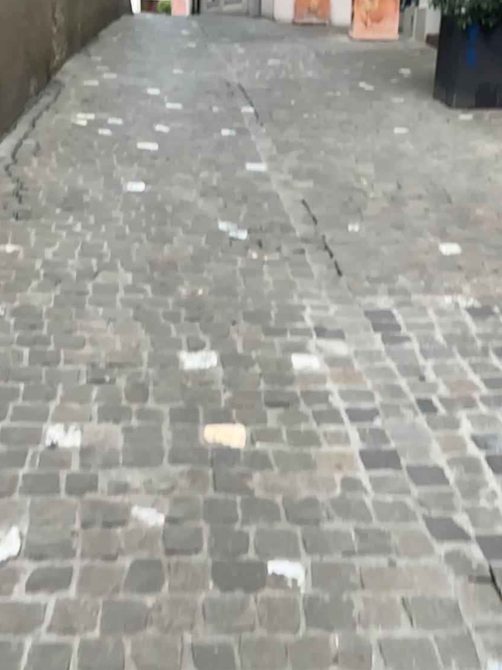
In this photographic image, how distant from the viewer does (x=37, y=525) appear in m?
2.10

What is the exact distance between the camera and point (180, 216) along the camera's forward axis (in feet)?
13.7

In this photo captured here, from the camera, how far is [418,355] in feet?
9.96

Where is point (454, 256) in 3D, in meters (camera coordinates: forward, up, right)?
(3.90, 0.32, 0.83)

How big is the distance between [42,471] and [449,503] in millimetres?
970

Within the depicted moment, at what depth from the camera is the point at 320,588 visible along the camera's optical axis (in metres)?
1.98

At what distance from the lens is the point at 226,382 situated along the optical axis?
279 centimetres

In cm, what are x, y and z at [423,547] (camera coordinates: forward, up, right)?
(214, -47, 38)

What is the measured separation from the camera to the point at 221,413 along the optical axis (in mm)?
2618

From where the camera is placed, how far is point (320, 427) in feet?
8.51

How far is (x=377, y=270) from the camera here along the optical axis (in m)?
3.73

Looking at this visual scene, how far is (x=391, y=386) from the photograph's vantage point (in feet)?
9.30

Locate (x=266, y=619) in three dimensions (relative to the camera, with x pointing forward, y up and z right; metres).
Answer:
(1.88, -0.55, 0.03)
